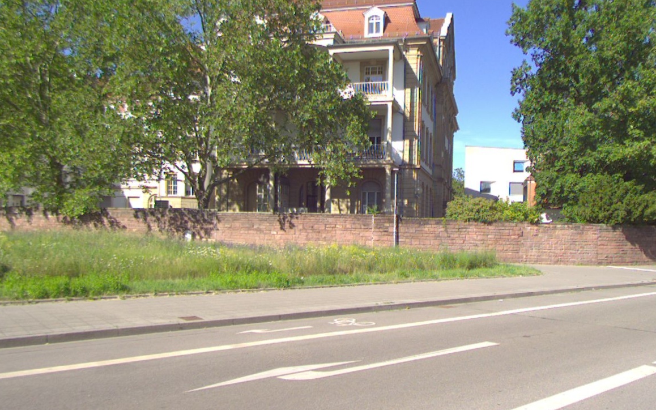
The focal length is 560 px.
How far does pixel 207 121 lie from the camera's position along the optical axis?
94.3 feet

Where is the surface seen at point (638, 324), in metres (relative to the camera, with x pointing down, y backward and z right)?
(2.13, -10.25, 5.79)

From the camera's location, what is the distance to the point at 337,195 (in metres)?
43.8

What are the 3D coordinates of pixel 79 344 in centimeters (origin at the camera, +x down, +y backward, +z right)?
(188, -784, -348)

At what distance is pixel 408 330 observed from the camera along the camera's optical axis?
9.23 m

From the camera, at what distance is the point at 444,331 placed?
9.20m

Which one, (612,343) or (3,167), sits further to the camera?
(3,167)

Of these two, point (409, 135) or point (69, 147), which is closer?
point (69, 147)

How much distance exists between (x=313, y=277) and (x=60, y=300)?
6706 millimetres

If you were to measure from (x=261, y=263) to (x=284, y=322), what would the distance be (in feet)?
19.5

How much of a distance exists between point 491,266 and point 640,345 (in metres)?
13.5

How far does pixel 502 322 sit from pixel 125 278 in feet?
26.6

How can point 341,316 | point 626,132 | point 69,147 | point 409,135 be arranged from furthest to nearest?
point 409,135
point 626,132
point 69,147
point 341,316

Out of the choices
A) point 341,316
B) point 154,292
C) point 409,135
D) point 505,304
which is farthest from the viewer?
point 409,135

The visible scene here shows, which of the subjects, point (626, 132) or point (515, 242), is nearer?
point (515, 242)

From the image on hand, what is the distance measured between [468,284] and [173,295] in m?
8.68

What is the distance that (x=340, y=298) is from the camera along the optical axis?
12.7m

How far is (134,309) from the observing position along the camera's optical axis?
33.3 ft

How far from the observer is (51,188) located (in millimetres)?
36223

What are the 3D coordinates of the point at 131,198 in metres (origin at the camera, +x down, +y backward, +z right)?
(-0.79, -75.63, -26.18)

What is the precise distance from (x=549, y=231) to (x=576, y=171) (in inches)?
212

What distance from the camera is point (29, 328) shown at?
8242mm

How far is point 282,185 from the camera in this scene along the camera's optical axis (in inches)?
1699
